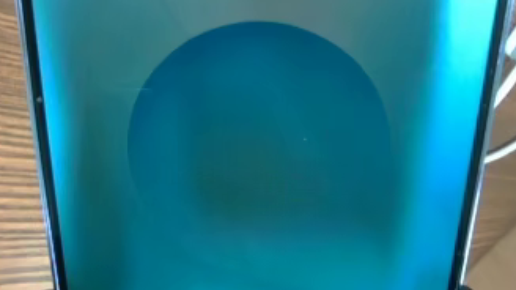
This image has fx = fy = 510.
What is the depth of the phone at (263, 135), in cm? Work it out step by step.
Physical size ≈ 6.7 cm
Opposite edges: (36, 135), (485, 135)
Apparent size = 485 − 36 = 449 px
Distance from the camera = focal length × physical size / apparent size = 510 × 6.7 / 449 = 7.6 cm
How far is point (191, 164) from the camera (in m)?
0.08
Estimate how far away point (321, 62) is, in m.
0.07
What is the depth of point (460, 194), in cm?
8.0
